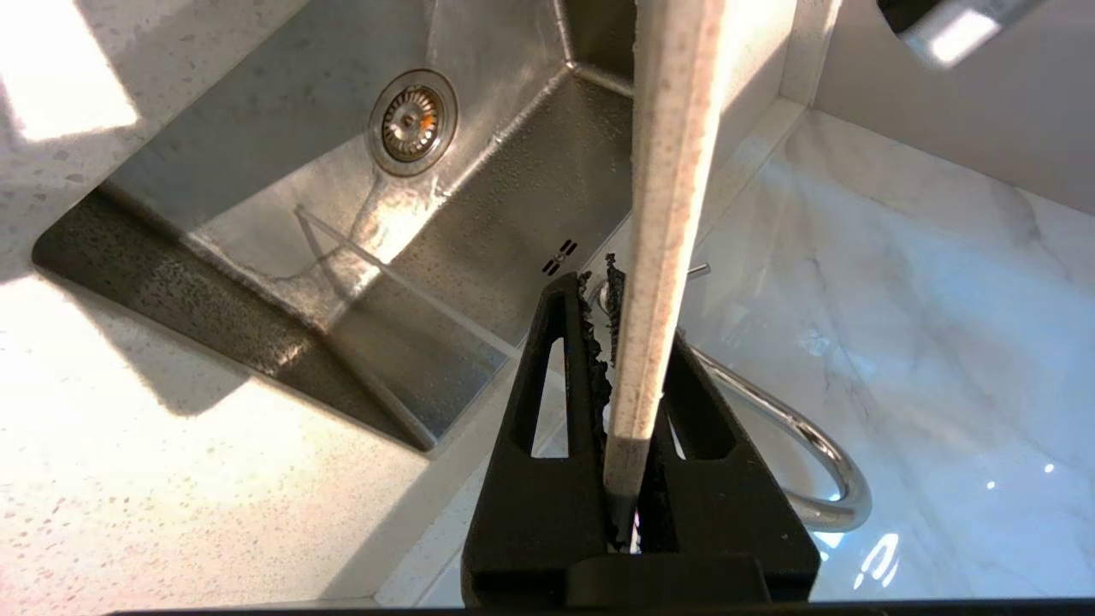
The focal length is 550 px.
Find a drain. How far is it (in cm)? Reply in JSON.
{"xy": [412, 122], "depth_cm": 57.8}
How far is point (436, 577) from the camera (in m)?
0.59
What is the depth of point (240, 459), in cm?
33.8
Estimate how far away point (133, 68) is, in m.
0.19
